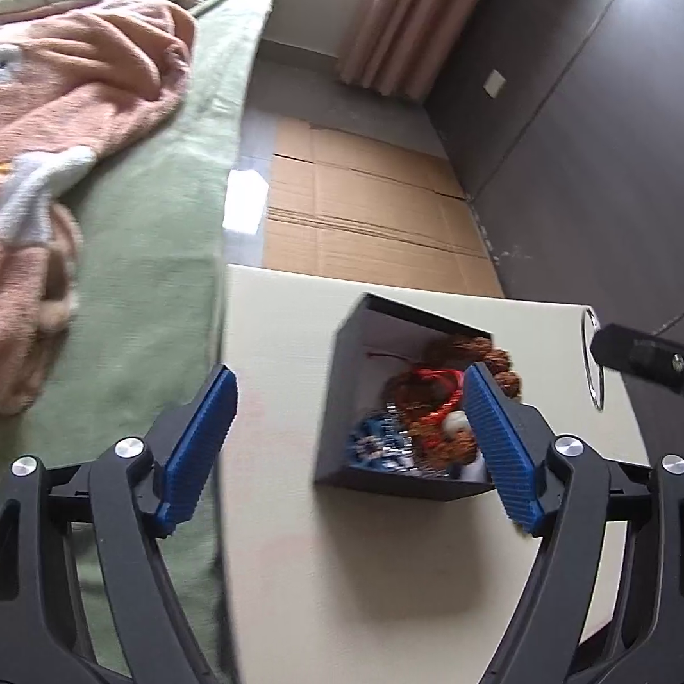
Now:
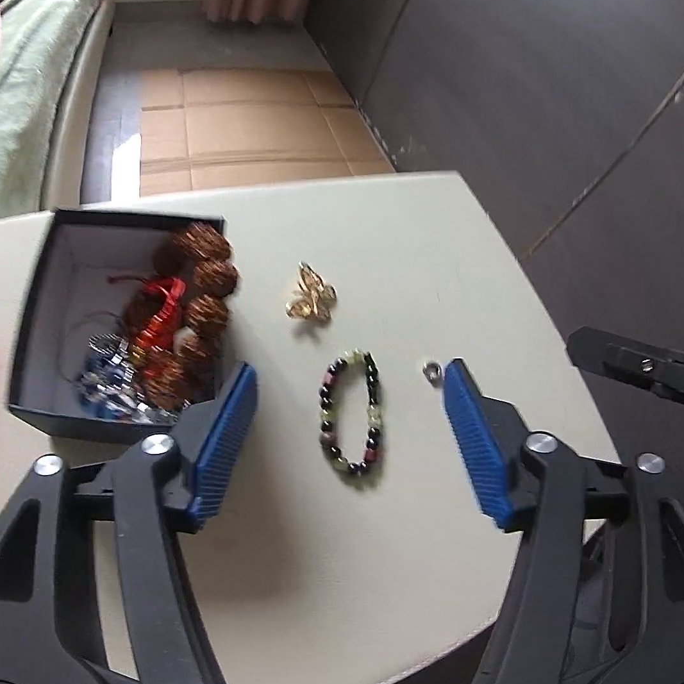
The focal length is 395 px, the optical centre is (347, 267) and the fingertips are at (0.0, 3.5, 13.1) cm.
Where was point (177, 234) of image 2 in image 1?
[458, 339]
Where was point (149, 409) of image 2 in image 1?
[421, 469]
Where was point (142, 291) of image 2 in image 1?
[411, 374]
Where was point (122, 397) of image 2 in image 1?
[400, 459]
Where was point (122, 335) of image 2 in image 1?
[396, 408]
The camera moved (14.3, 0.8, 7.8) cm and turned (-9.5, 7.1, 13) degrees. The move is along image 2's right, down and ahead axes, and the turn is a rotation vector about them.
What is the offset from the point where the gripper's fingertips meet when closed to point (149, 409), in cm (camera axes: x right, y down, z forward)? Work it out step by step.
In image 1: (421, 469)
Lens distortion: too large to triangulate
Depth ~ 17.5 cm
Right of the camera ~ -10.2 cm
Down from the camera ~ 7.3 cm
Offset = (right, down, depth) - fingertips = (-10.2, 7.3, 17.5) - (0.0, 3.5, 13.1) = (-10.2, 3.8, 4.4) cm
Between the fingers? no
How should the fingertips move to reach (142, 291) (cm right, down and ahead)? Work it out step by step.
In image 1: (411, 374)
Lens distortion: too large to triangulate
Depth ~ 20.8 cm
Right of the camera ~ -12.0 cm
Down from the camera ~ 1.4 cm
Offset = (right, down, depth) - fingertips = (-12.0, 1.4, 20.8) - (0.0, 3.5, 13.1) = (-12.0, -2.1, 7.7) cm
Between the fingers? no
